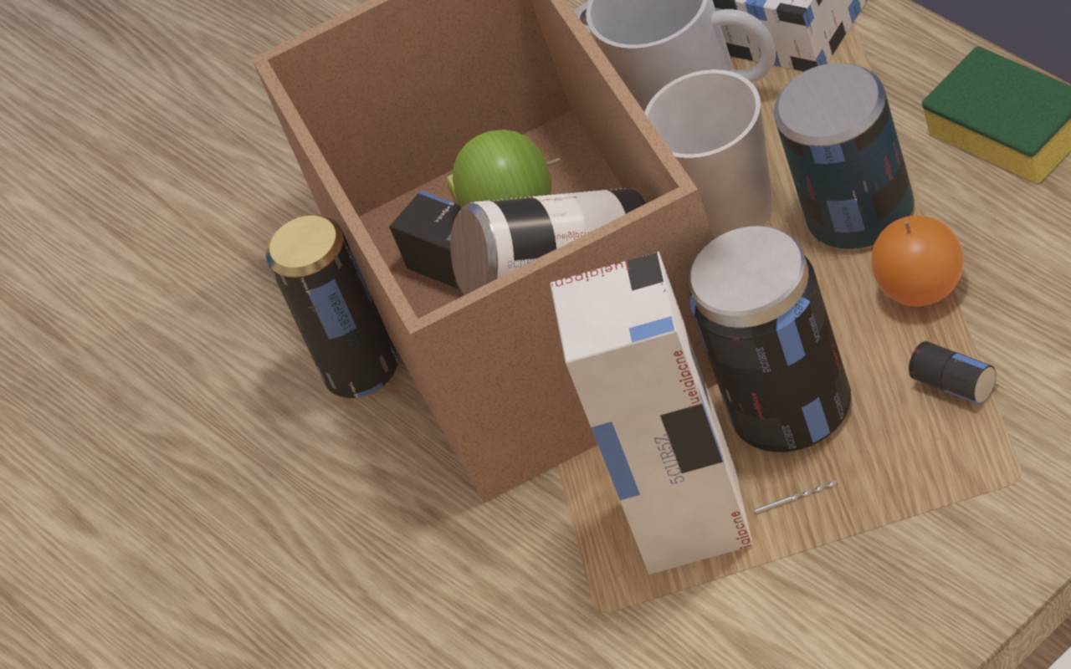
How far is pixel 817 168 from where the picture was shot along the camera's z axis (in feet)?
7.84

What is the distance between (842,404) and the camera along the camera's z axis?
234.2cm

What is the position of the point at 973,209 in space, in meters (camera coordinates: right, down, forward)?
(0.291, -0.083, 2.447)

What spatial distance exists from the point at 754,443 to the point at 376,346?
0.27 m

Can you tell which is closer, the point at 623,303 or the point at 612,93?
the point at 623,303

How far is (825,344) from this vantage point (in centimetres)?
230.1

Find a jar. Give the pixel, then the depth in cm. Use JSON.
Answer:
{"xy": [769, 339], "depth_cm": 226.4}

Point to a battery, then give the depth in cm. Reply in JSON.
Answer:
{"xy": [952, 372], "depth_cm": 232.7}

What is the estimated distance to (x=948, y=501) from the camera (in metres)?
2.29

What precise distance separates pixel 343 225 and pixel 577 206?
0.15 meters

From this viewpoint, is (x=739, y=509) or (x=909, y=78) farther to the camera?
(x=909, y=78)

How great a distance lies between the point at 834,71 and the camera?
2407mm

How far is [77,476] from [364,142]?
303 mm

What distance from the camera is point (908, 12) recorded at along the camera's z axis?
2.58 meters

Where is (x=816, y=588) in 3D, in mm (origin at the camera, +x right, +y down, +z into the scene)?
(173, 157, 2274)

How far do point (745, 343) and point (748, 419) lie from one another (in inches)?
3.14

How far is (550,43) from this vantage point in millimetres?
2534

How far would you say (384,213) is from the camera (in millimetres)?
2585

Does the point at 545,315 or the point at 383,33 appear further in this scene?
the point at 383,33
